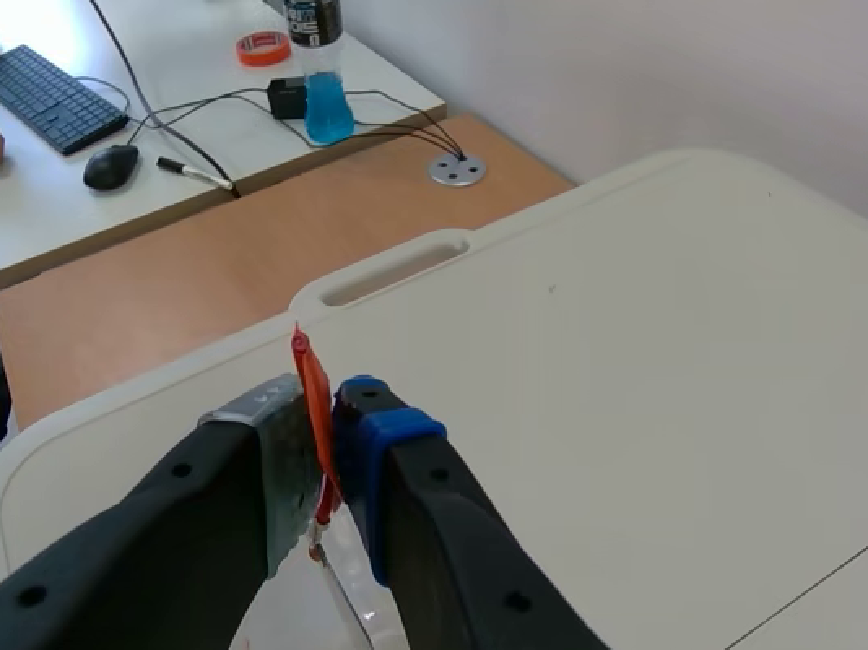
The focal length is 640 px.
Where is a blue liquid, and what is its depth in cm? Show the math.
Pixel: (329, 116)
Endpoints: (329, 72), (329, 143)
Apparent size = 143 - 72 = 71 px
Actual size ≈ 9.3 cm
Distance = focal length * actual size / apparent size = 640 * 9.3 / 71 = 83.8 cm
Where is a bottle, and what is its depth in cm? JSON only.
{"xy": [325, 47], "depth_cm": 81.7}
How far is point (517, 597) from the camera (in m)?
0.067
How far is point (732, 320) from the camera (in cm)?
35.5
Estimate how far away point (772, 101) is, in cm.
54.8
